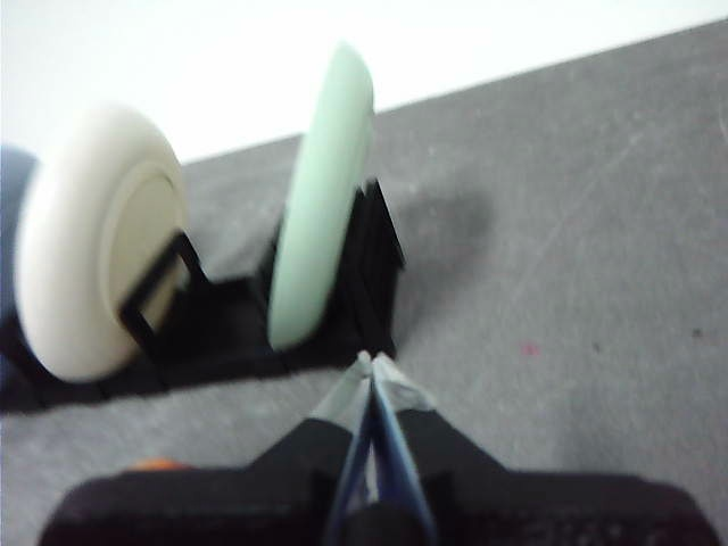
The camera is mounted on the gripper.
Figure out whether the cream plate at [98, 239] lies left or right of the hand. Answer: Hmm, left.
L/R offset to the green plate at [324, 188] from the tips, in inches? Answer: Roughly 0.9 in left for the green plate at [324, 188].
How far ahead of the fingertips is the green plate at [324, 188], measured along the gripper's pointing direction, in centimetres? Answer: Close to 13.7 cm.
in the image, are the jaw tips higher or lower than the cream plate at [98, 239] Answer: In the image, the jaw tips appear lower than the cream plate at [98, 239].
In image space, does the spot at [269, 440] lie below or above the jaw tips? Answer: In the image, the spot at [269, 440] is below the jaw tips.
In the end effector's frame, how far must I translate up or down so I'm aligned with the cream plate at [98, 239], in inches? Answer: The up/down offset of the cream plate at [98, 239] from the tool axis, in the end effector's frame, is 0.9 in down.
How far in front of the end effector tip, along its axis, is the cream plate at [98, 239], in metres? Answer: That'd be 0.184 m.
